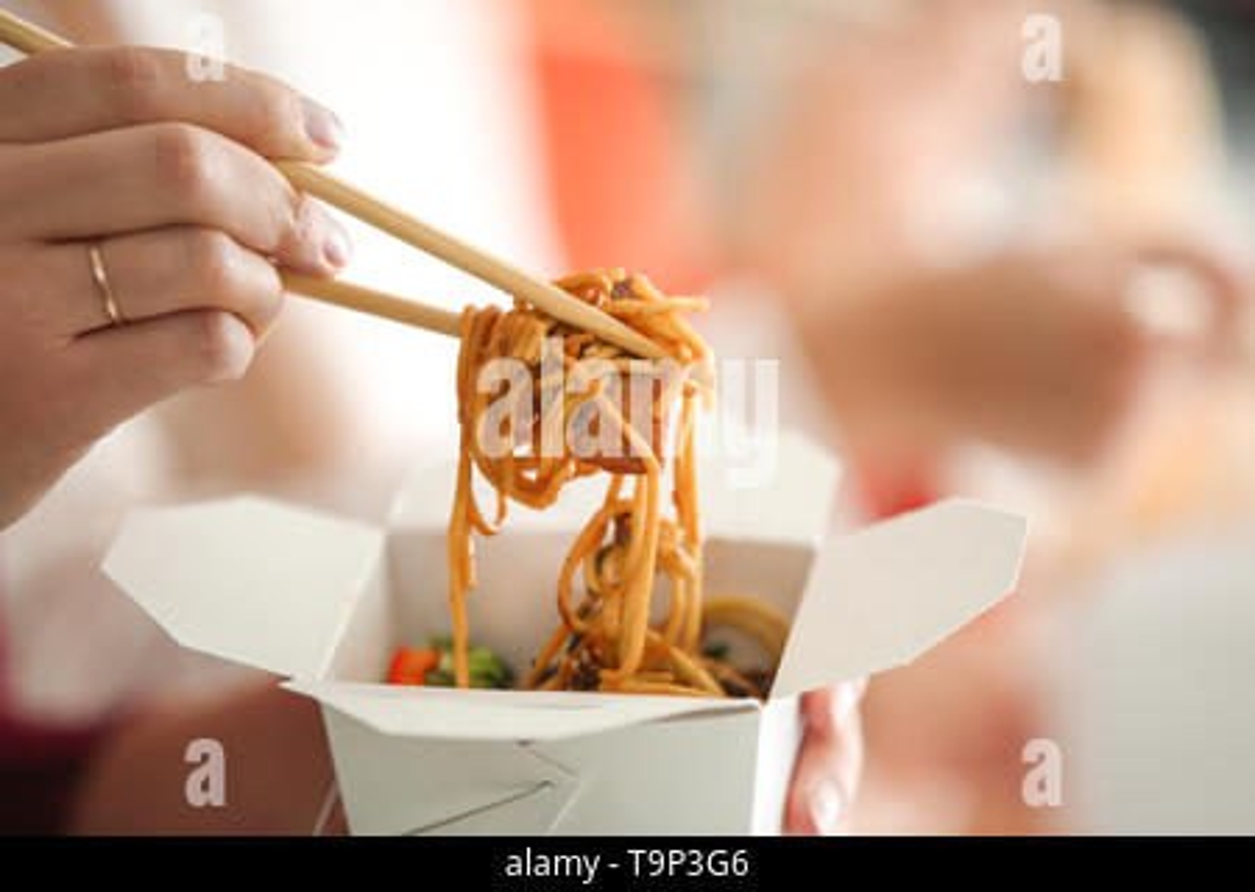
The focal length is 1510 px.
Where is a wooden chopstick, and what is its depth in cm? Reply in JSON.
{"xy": [375, 302], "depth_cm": 33.7}
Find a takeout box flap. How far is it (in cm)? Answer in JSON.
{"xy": [497, 709], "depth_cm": 30.6}
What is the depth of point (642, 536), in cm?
35.6
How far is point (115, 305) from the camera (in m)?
0.321
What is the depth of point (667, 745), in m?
0.319
